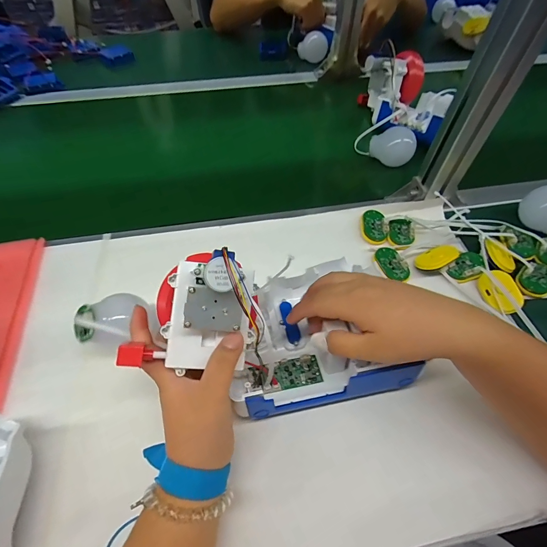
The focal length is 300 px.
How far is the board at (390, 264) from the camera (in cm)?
38.5
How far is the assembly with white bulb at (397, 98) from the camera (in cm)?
53.2
